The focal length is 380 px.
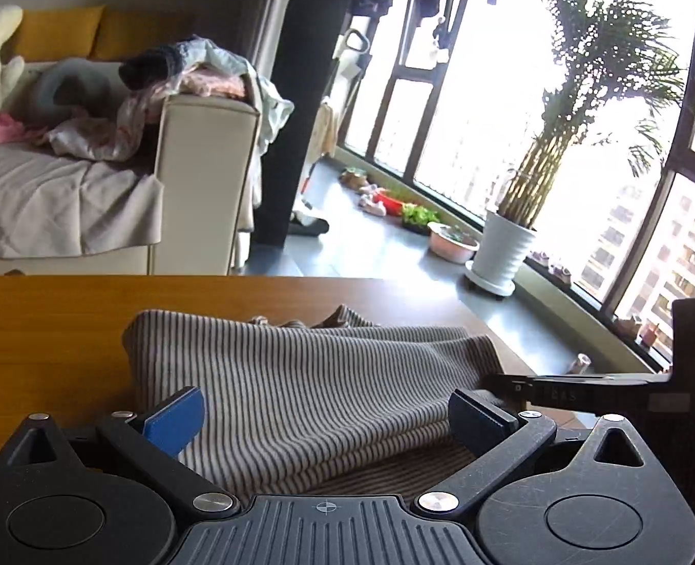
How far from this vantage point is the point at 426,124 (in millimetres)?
2912

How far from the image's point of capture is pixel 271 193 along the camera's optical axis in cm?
150.8

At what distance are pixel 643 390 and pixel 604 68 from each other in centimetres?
203.3

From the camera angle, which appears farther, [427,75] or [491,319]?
[427,75]

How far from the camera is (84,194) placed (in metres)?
0.719

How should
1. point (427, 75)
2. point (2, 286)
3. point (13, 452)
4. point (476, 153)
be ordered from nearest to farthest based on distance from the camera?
1. point (13, 452)
2. point (2, 286)
3. point (476, 153)
4. point (427, 75)

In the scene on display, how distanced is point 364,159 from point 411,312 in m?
3.377

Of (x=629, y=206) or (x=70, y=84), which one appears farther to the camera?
(x=629, y=206)

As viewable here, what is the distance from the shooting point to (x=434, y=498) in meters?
0.062

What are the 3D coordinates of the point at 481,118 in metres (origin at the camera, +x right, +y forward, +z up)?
(0.970, 2.460, 1.176)

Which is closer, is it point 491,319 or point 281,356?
point 281,356

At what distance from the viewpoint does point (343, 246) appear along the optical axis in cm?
198.1

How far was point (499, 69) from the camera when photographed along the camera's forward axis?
7.356ft

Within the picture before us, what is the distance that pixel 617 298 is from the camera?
1644 mm

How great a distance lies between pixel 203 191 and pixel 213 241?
5.67 inches

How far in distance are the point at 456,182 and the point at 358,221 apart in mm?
887

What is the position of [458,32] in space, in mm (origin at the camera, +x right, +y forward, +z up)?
(912, 2500, 2003)

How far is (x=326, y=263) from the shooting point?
1738 millimetres

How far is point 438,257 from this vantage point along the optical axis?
2275mm

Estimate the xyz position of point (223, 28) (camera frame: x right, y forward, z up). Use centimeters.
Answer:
(-50.2, 129.7, 107.7)

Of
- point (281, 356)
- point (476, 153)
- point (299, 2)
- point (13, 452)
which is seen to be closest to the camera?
point (13, 452)

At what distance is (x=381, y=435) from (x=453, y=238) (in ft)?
7.267

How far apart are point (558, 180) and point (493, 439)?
2.210 metres
